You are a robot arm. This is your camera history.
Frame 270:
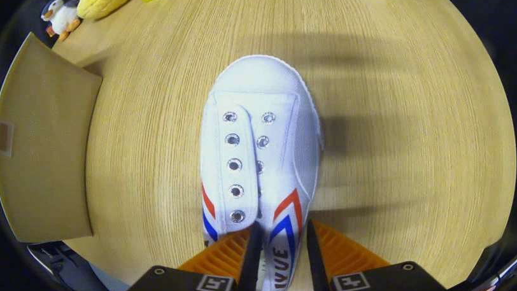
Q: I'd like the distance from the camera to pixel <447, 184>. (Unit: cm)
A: 14.3
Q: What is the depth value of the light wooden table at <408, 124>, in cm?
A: 16.3
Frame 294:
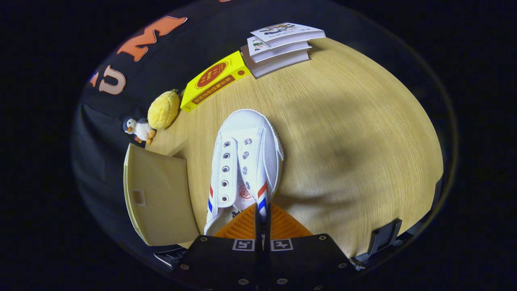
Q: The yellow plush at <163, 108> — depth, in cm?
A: 37.6
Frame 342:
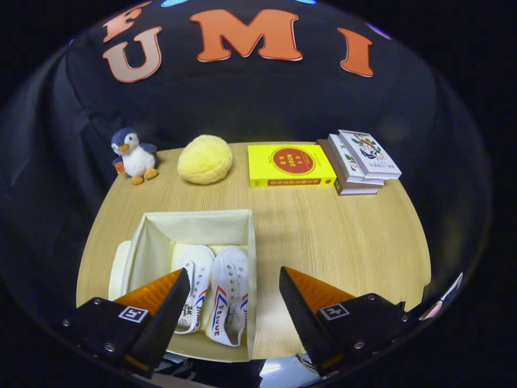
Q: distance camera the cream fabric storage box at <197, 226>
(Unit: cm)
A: 30.0
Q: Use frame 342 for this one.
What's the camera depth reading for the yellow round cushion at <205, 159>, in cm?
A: 46.1
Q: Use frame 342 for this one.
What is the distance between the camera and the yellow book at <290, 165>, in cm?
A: 54.3
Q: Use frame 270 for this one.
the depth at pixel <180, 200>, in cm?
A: 18.3
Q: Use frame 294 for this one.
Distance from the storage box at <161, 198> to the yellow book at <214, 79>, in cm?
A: 39.2
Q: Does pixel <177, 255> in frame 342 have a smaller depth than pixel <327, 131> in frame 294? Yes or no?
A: No
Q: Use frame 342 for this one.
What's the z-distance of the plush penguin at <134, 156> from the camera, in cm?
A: 47.7
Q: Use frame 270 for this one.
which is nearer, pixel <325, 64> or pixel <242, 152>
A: pixel <242, 152>
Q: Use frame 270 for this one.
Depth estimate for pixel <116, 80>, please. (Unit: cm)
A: 23.2
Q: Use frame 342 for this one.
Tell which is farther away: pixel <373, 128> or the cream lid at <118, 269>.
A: pixel <373, 128>
